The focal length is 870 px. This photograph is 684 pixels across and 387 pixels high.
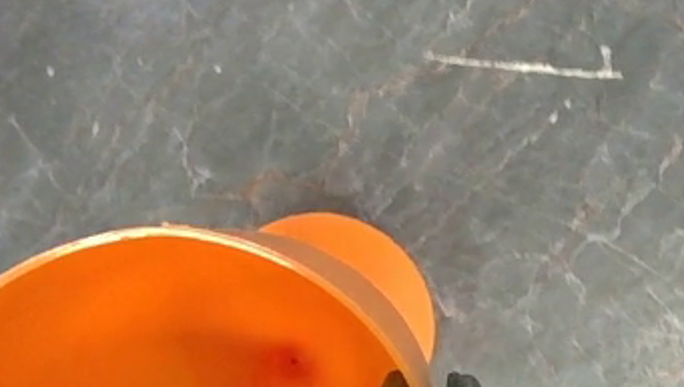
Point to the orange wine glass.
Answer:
(133,385)

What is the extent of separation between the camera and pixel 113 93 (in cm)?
33.4

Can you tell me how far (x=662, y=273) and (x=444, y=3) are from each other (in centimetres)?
12.3

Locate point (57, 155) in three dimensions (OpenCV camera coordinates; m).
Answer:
(-0.103, -0.013, 0.336)

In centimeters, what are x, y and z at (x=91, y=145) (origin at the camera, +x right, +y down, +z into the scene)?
(-9.0, -1.6, 33.4)

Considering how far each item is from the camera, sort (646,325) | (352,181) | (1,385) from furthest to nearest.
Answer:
(352,181) > (646,325) > (1,385)

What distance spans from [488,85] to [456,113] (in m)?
0.015

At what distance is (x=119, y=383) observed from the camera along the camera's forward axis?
0.172 m

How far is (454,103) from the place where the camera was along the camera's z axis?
1.018 feet

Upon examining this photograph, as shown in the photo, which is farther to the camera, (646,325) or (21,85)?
(21,85)

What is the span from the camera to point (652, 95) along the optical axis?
297 millimetres

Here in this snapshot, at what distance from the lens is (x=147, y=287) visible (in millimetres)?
168

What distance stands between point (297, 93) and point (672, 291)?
151mm

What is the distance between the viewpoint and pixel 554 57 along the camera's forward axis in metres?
0.305

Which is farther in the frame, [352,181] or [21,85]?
[21,85]

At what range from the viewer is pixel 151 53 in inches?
13.09

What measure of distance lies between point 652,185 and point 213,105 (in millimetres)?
160

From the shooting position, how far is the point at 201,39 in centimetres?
32.9
